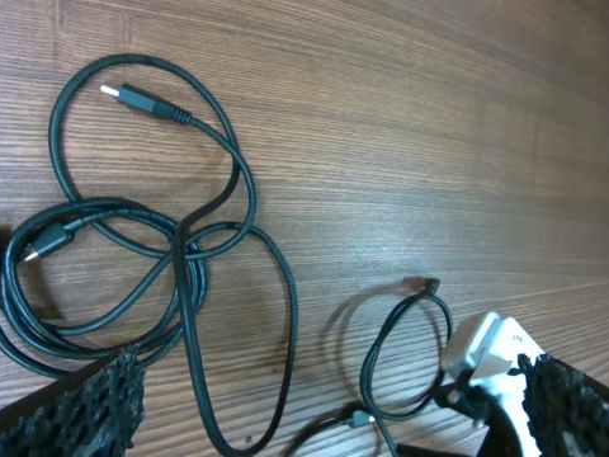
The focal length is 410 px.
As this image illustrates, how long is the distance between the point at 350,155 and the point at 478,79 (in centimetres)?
19.1

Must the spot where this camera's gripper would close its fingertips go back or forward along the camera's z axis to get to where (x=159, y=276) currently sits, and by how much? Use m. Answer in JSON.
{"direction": "forward", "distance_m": 0.185}

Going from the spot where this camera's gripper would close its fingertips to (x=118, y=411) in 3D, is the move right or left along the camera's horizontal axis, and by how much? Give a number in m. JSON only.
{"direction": "left", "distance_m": 0.047}

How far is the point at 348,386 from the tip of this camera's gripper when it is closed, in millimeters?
277

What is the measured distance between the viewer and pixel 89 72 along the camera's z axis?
0.258 metres

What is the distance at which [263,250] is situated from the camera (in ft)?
1.028

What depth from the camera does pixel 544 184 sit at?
0.481m

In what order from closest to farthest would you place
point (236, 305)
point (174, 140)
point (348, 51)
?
point (174, 140) → point (236, 305) → point (348, 51)

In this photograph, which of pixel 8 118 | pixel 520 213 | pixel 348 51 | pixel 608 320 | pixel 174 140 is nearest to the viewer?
pixel 8 118

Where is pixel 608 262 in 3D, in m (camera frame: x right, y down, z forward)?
(0.445, 0.049, 0.559)

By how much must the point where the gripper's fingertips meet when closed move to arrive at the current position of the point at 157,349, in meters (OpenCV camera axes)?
(-0.103, 0.045, 0.182)

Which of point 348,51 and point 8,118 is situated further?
point 348,51

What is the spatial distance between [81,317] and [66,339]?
1.4 cm

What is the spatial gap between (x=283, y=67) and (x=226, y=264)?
0.510ft

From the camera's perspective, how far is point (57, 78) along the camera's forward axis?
0.831 feet

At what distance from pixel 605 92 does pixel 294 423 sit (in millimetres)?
608

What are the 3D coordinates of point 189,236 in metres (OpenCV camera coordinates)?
(-0.076, 0.006, 0.283)

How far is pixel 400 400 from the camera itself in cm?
37.8

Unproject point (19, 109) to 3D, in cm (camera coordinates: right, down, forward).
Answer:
(-15.9, -6.7, 24.5)

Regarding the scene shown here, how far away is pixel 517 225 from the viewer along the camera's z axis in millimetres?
457

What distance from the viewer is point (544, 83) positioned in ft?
1.576

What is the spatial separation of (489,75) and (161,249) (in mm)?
377

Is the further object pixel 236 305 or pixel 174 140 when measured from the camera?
pixel 236 305

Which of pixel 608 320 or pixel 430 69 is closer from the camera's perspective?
pixel 430 69

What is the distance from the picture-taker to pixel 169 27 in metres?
0.281

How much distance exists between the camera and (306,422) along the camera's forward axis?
0.332 metres

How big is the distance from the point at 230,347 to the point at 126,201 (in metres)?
0.123
